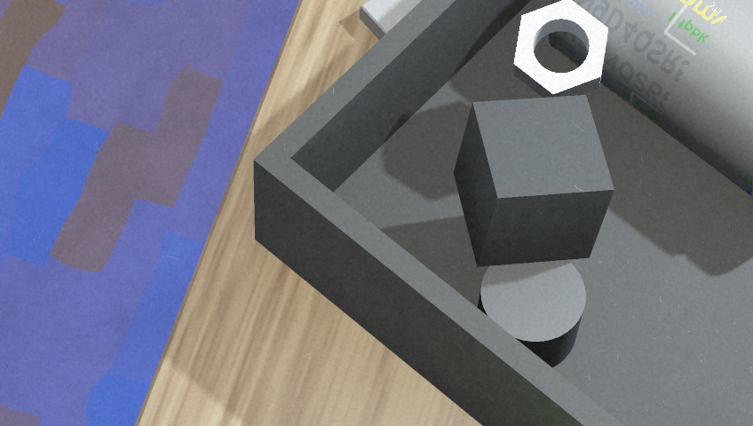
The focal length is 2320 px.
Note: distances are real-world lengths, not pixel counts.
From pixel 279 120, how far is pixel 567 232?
16.3 centimetres

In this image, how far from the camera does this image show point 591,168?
0.978 m

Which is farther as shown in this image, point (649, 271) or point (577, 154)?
point (649, 271)

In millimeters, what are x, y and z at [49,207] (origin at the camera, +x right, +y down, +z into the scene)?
(-246, -4, 1741)

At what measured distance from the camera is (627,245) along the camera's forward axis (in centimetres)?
105.5

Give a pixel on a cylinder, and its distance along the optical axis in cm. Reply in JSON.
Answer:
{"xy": [536, 304], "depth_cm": 100.1}

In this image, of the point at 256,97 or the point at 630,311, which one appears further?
the point at 256,97

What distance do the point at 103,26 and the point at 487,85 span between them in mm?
777

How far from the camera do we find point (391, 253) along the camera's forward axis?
968 millimetres

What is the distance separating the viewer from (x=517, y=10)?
1.107 m

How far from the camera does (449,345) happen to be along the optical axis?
976 millimetres

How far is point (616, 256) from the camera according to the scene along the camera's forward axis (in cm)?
105.2

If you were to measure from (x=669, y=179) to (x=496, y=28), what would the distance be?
0.110m

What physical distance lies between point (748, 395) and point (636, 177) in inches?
4.62

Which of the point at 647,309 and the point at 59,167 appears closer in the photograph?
the point at 647,309

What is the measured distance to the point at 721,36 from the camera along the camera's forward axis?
1.017 meters

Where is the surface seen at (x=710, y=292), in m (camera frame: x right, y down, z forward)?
(0.151, 0.036, 1.045)

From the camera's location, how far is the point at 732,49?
3.329 ft
